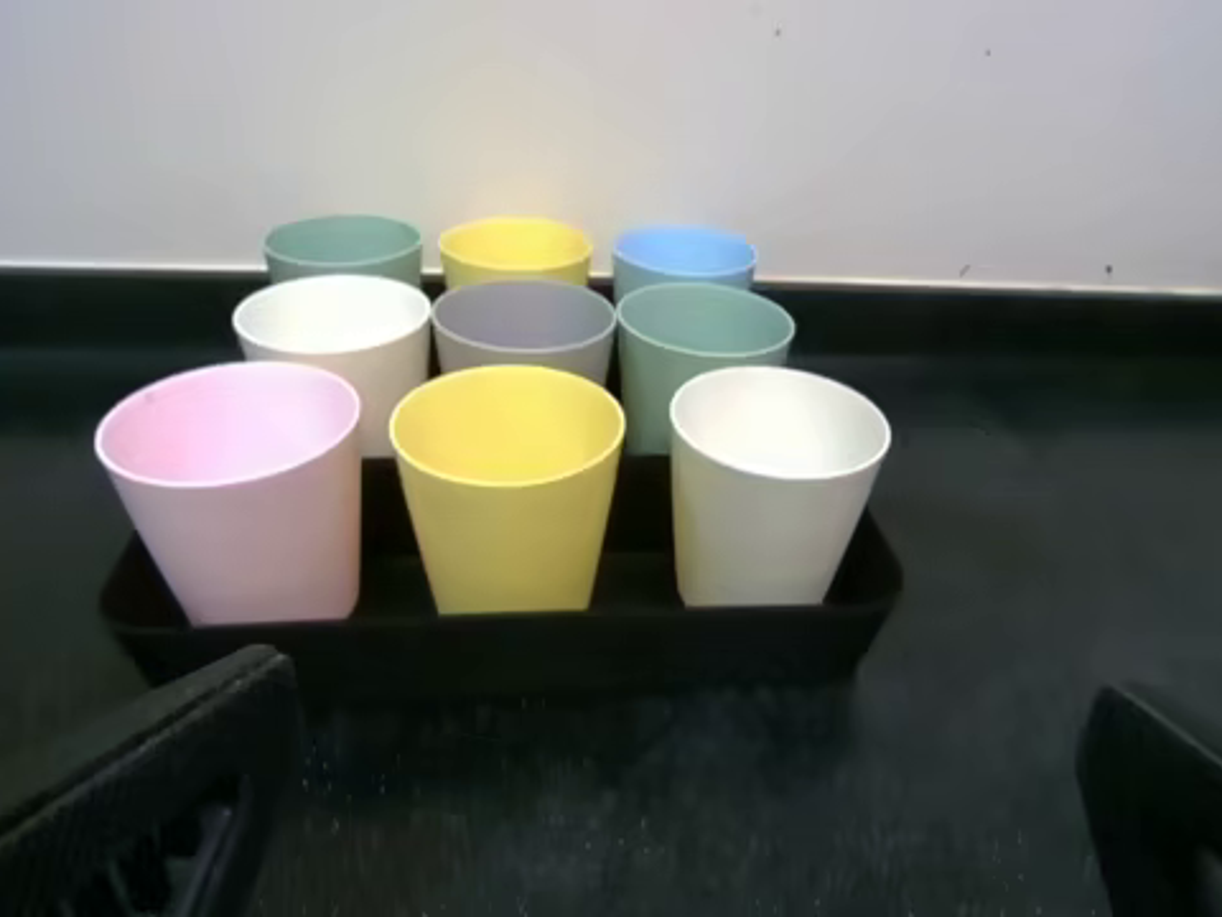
Question: Can you estimate how far the black tray at pixel (640, 645) is from the pink cup at pixel (225, 447)?
Answer: about 16.0 centimetres

Question: will need to grip the yellow cup at pixel (507, 431), how wide is it
Answer: about 6.3 centimetres

Question: How far back from the lens is the black tray?
Answer: about 27.3 centimetres

